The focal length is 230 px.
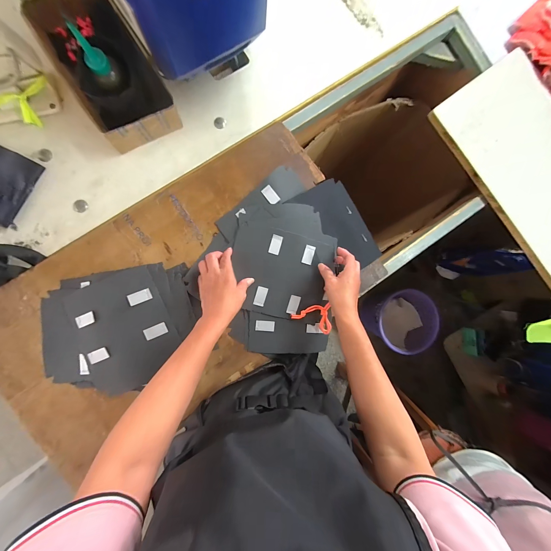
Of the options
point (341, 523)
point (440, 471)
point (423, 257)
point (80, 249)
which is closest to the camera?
point (341, 523)

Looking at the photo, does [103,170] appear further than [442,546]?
Yes

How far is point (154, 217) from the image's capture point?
1.471ft

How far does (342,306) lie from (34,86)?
67.5cm

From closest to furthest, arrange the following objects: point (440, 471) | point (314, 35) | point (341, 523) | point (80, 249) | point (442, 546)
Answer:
point (341, 523) < point (442, 546) < point (80, 249) < point (314, 35) < point (440, 471)

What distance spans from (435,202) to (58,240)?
3.475ft

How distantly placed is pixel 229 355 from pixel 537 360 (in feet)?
4.286

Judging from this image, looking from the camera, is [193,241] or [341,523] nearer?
[341,523]

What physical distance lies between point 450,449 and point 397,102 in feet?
3.389

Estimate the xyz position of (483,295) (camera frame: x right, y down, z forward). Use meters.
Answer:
(1.162, 0.111, 1.294)

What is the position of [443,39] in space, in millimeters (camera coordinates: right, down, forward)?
(432, -608, 598)

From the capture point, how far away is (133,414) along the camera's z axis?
275 mm

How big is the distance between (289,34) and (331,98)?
0.179 meters

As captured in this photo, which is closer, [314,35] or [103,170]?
[103,170]

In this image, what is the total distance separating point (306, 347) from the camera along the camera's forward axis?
480 mm

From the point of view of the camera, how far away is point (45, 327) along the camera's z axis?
428 mm

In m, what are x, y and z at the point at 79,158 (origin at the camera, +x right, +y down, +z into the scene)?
(-0.379, -0.225, 0.448)

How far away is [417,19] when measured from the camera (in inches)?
22.27

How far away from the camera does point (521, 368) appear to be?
1.048m

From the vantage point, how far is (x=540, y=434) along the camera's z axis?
0.960 metres

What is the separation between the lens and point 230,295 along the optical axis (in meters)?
0.386

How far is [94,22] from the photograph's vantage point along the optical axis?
1.495ft

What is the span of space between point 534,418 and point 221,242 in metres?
1.445
